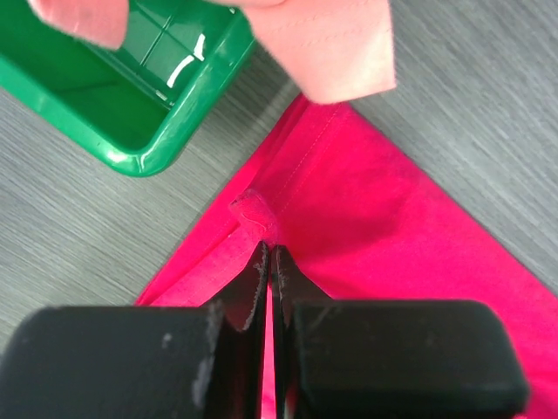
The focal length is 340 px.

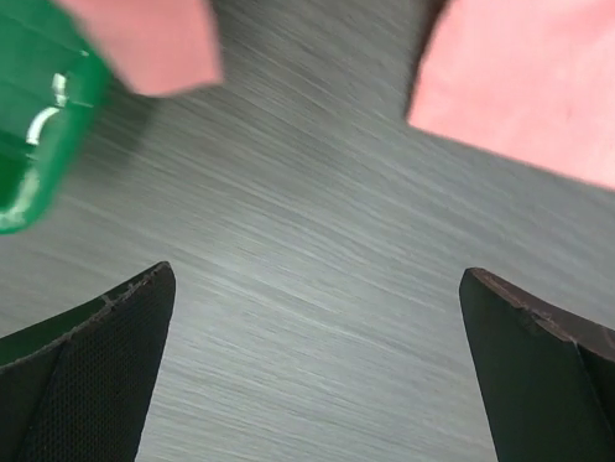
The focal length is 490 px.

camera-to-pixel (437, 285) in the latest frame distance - 12.1in
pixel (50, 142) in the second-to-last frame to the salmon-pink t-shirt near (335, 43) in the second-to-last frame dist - 7.1in
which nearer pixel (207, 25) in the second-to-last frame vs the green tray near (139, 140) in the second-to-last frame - the green tray near (139, 140) in the second-to-last frame
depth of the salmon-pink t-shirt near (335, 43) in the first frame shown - 4.1in
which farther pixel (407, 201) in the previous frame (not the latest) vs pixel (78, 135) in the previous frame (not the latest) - pixel (407, 201) in the previous frame (not the latest)
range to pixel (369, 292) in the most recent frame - 11.8in
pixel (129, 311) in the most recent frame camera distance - 4.7in
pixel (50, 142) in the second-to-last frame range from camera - 7.9in
